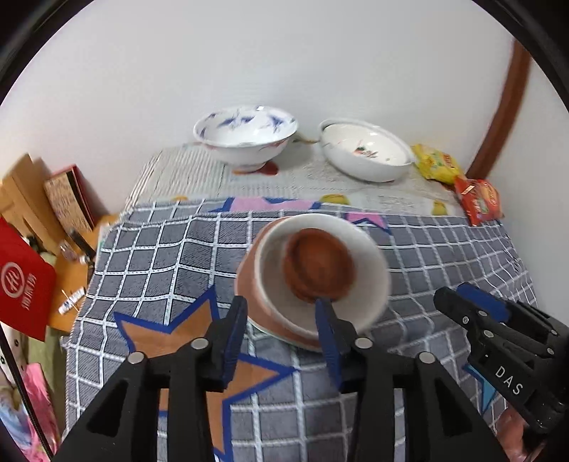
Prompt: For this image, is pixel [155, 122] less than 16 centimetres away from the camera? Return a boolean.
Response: False

